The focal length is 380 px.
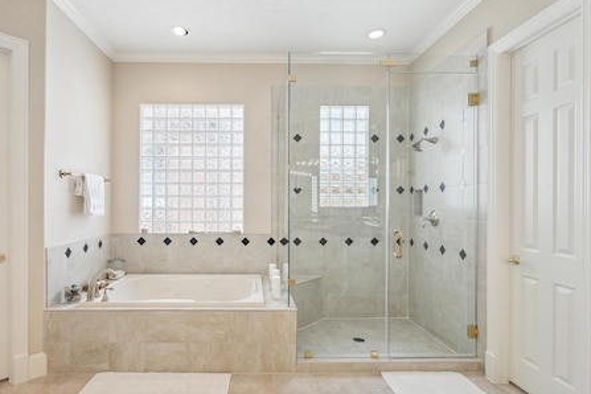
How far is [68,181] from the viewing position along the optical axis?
2763mm

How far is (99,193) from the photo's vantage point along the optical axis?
9.91ft

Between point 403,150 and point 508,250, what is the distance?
39.5 inches

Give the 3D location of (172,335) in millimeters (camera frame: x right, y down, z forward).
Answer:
(-855, 956, 2531)

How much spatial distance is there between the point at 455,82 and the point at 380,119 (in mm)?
592

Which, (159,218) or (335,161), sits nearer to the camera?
(335,161)

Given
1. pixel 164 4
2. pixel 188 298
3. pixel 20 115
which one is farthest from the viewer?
pixel 188 298

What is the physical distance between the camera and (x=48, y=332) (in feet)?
7.88

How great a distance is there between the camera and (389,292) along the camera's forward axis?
9.75ft

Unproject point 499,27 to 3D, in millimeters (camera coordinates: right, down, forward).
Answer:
(1295, -1091, 2685)

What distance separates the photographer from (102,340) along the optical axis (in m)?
2.47

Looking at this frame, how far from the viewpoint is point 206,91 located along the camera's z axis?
3769mm

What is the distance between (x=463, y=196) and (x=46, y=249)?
2985mm

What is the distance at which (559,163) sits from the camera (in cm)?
227

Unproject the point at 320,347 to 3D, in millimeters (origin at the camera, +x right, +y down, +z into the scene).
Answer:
(172, 1104, 2801)

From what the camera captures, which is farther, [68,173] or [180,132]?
[180,132]

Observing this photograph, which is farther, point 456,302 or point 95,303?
point 456,302

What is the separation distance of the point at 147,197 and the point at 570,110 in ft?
10.9

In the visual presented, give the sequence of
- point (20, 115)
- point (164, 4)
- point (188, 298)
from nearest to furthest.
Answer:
1. point (20, 115)
2. point (164, 4)
3. point (188, 298)

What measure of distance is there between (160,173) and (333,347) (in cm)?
229

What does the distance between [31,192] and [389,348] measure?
107 inches

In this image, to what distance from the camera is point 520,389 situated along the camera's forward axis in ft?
8.29

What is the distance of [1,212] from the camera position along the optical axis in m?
2.26
